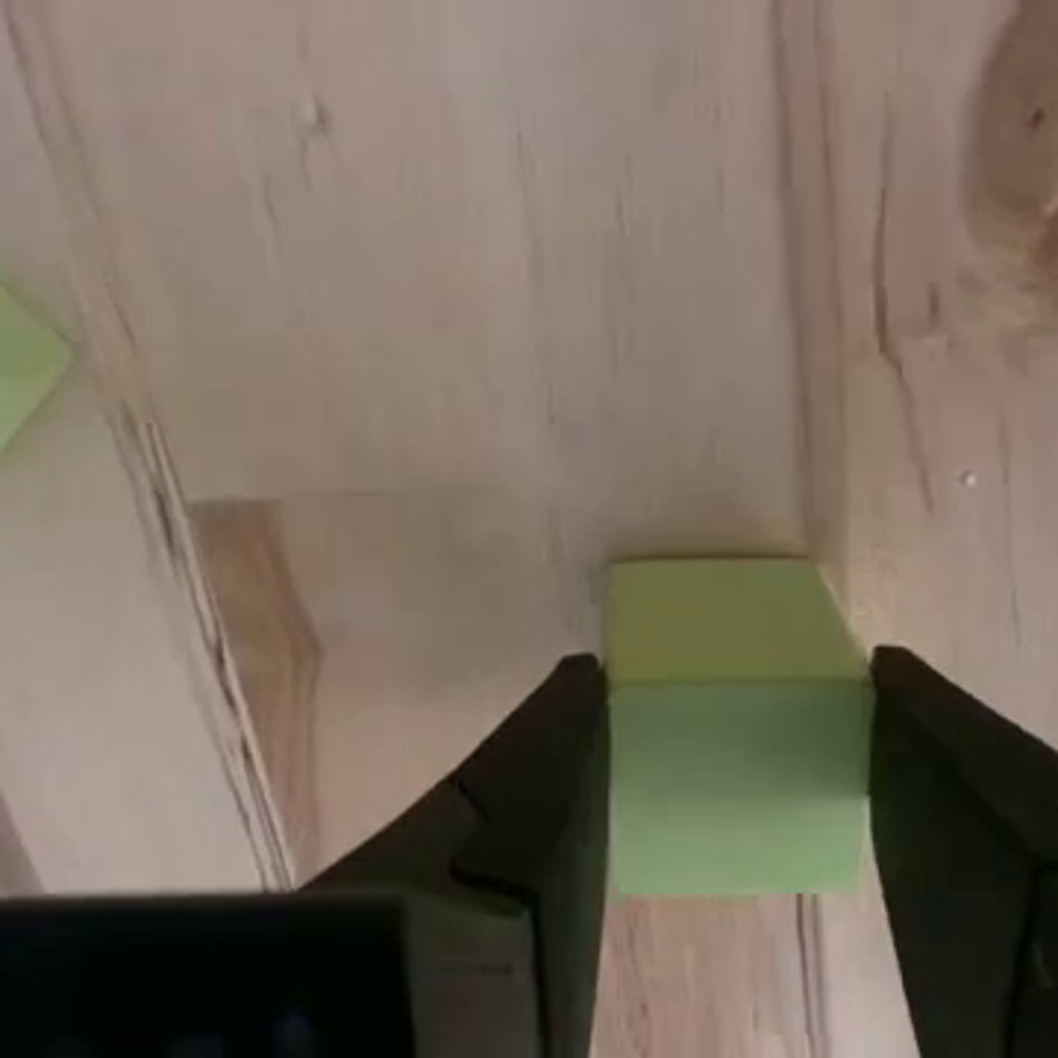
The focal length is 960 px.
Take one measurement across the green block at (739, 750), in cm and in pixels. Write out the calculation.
Real size ≈ 4.1 cm
Edge pixels: (739, 559), (739, 894)
Size in the image = 894 - 559 = 335 px
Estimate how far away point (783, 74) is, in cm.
10.6
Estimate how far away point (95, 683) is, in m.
0.141
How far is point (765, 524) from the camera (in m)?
0.128
